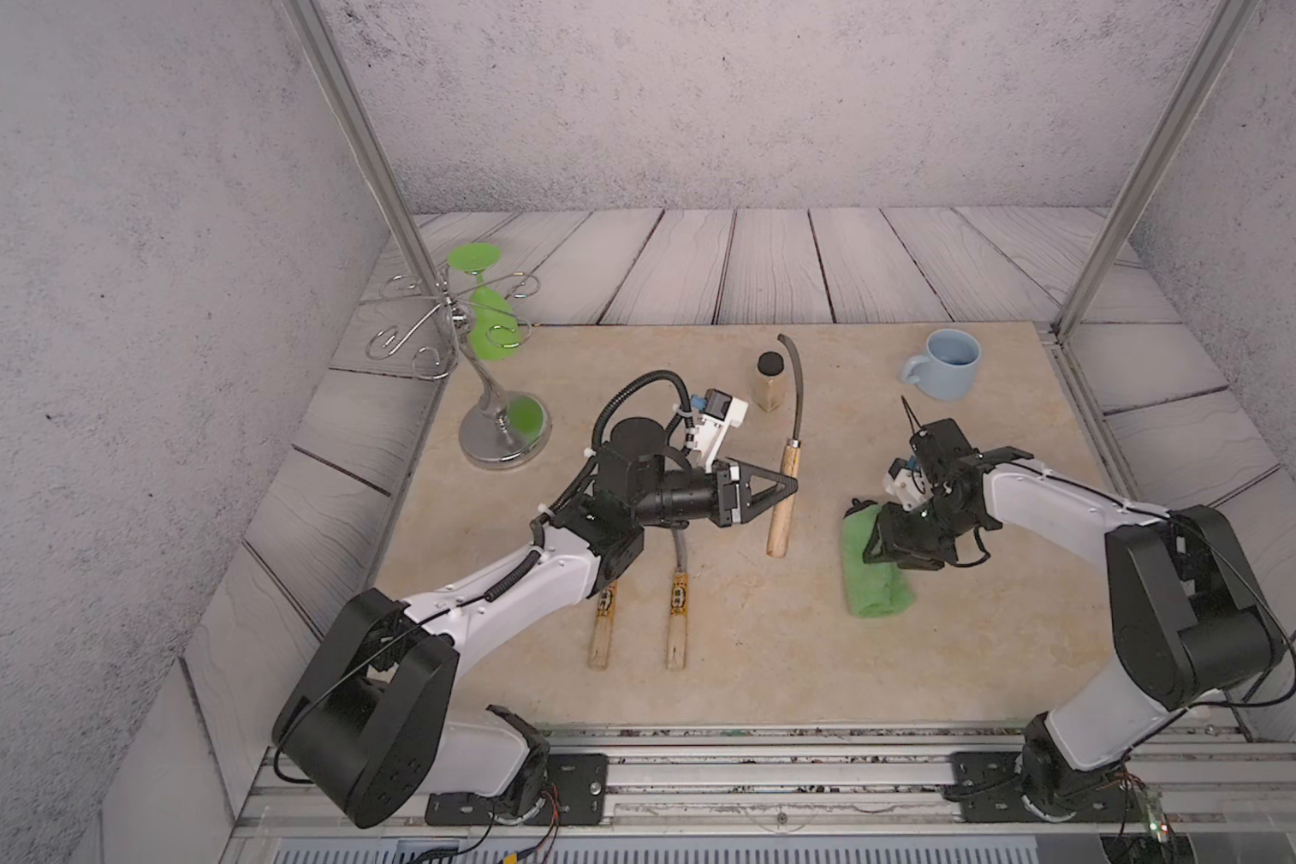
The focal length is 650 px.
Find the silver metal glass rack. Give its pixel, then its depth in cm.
(500, 429), 107.0 cm
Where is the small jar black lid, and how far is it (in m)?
(768, 371), 1.051 m
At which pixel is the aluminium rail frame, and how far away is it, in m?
(717, 789), 0.757 m
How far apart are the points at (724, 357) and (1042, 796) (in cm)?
77.8
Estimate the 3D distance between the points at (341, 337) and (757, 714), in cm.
76.8
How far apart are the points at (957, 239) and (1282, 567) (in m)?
0.648
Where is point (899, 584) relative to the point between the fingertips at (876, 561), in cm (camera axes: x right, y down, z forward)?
2.5, 2.6, -2.1
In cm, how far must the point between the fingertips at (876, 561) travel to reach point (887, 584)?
5.6
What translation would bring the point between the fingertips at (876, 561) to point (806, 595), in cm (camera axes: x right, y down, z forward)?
-9.8, 4.7, -0.1
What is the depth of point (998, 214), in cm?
109.3
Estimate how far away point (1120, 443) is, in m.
1.116
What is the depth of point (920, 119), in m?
0.968
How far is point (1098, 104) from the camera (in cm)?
94.5
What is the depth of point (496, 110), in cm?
95.2
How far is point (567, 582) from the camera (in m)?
0.575
